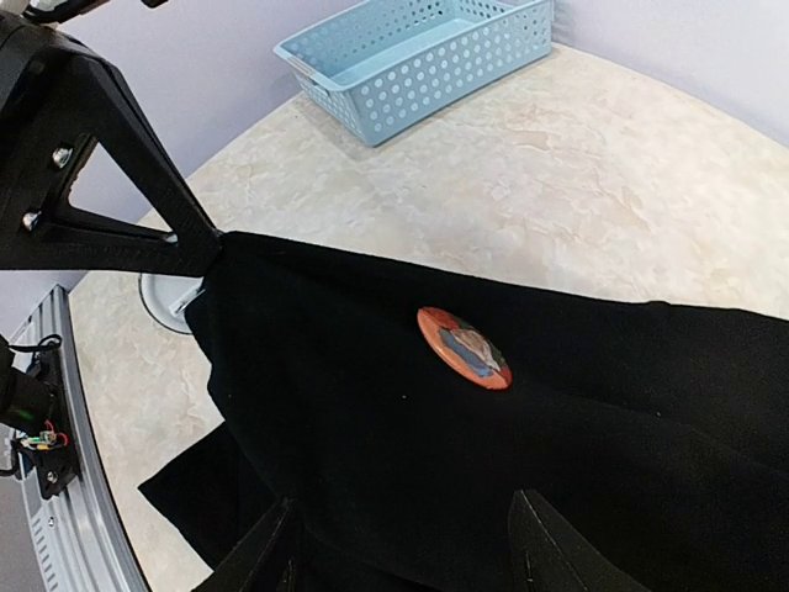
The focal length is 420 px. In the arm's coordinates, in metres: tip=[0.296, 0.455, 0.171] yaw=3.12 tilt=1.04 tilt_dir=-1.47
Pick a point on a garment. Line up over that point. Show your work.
Garment: pixel (642, 413)
Spot straight below the gripper: (451, 528)
Error right in the image ≈ 0.118 m
Error up in the image ≈ 0.051 m
Image right, in the arm's axes = (cos(yaw), sin(yaw)) = (cos(3.12), sin(3.12)) = (-1.000, 0.022)
Image up, in the arm's axes = (-sin(yaw), cos(yaw)) = (-0.022, -1.000)
Move = error right * image right + error up * image up = 0.118 * (-1.000, 0.022) + 0.051 * (-0.022, -1.000) = (-0.119, -0.048) m
Target = tip + move = (0.296, 0.455) + (-0.119, -0.048) = (0.177, 0.407) m
Distance to move = sqrt((-0.119)^2 + (-0.048)^2) = 0.128 m
Lined up before the move (within 0.02 m)? 0.128 >= 0.02, so no
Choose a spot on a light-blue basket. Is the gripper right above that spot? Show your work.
Light-blue basket: pixel (379, 83)
Spot straight below the gripper: (451, 528)
Error right in the image ≈ -0.028 m
Error up in the image ≈ 0.352 m
Image right, in the arm's axes = (cos(yaw), sin(yaw)) = (cos(3.12), sin(3.12)) = (-1.000, 0.022)
Image up, in the arm's axes = (-sin(yaw), cos(yaw)) = (-0.022, -1.000)
Move = error right * image right + error up * image up = -0.028 * (-1.000, 0.022) + 0.352 * (-0.022, -1.000) = (0.020, -0.353) m
Target = tip + move = (0.296, 0.455) + (0.020, -0.353) = (0.316, 0.102) m
Distance to move = sqrt(0.020^2 + (-0.353)^2) = 0.354 m
Lined up (within 0.02 m)? 0.354 >= 0.02, so no
